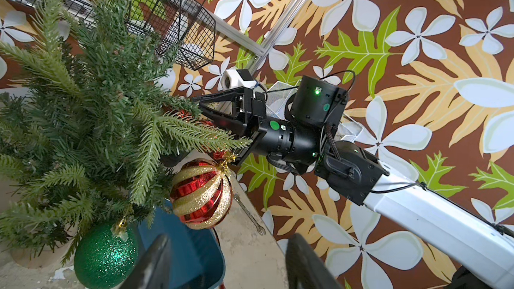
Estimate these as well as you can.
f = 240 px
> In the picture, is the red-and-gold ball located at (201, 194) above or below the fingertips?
In the picture, the red-and-gold ball located at (201, 194) is above the fingertips.
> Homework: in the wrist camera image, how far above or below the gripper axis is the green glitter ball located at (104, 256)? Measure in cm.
11.8 cm down.
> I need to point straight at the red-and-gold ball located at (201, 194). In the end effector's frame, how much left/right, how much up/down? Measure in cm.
The alignment correction needed for the red-and-gold ball located at (201, 194) in the gripper's own frame is 2.8 cm left and 8.9 cm down.
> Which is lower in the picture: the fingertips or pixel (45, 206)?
The fingertips are lower in the picture.
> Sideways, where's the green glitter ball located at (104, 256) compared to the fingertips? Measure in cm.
11.4 cm left to line up with the green glitter ball located at (104, 256).
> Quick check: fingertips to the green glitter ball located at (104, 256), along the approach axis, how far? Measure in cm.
Approximately 7.5 cm.
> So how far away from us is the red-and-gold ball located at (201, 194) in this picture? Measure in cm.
Its depth is about 24.1 cm.
